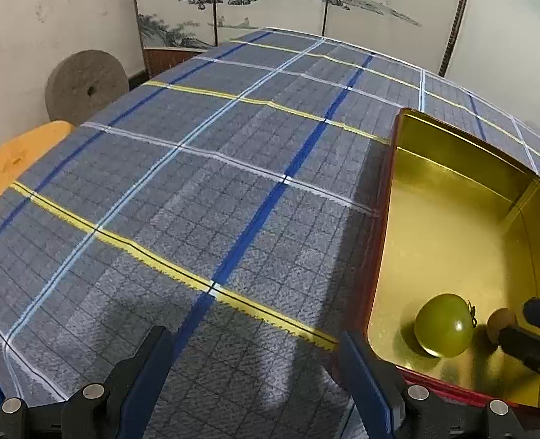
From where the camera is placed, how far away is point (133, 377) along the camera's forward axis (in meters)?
0.072

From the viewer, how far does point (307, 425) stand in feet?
0.408

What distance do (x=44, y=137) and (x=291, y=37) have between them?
595 millimetres

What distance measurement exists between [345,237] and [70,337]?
0.190 metres

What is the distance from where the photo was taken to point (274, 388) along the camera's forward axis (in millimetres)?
137

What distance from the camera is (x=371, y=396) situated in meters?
0.070

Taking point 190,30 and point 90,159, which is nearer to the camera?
point 90,159

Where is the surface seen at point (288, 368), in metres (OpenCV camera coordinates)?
(0.011, 0.078, 0.144)

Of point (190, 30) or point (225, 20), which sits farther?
point (190, 30)

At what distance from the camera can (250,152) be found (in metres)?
0.258

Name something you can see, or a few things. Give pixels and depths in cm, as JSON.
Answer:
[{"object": "small brown fruit", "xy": [501, 323], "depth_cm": 14.2}, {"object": "green tomato", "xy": [445, 324], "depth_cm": 13.2}, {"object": "round millstone", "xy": [87, 89], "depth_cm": 115.5}, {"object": "orange stool", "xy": [13, 165], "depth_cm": 48.9}]

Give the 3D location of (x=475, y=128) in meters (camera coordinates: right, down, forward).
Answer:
(0.302, -0.142, 0.353)

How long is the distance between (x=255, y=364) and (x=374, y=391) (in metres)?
0.088

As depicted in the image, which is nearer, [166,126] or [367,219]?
[367,219]

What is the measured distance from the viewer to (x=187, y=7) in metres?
1.106

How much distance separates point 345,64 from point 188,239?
15.59 inches

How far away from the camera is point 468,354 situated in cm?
14.9

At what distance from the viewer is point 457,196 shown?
244 mm
